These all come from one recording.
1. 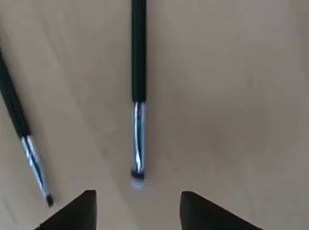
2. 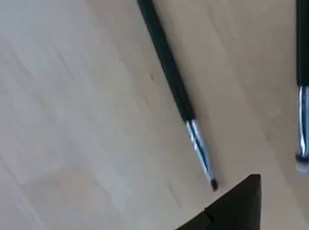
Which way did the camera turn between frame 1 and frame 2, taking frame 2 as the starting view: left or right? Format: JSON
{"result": "right"}
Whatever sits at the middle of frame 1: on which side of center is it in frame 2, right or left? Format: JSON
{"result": "right"}
